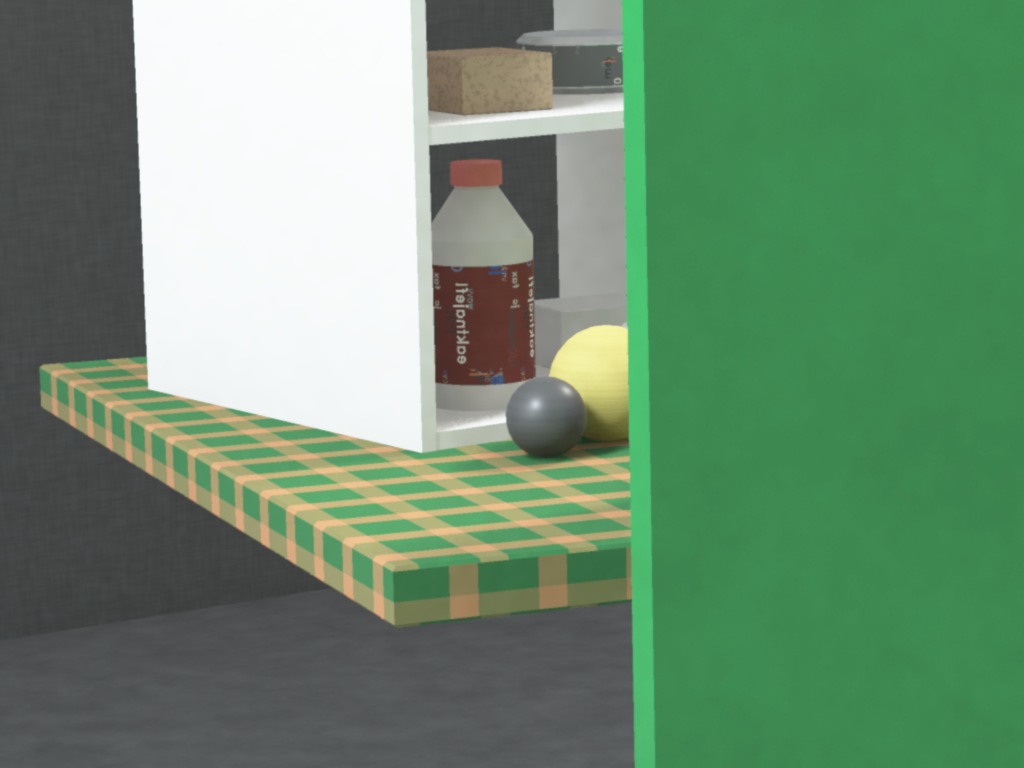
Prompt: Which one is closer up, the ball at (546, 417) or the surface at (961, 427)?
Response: the surface at (961, 427)

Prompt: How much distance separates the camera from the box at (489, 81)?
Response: 1.99 meters

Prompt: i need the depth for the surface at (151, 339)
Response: 2.17 meters

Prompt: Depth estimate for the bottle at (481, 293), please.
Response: 2.00 meters

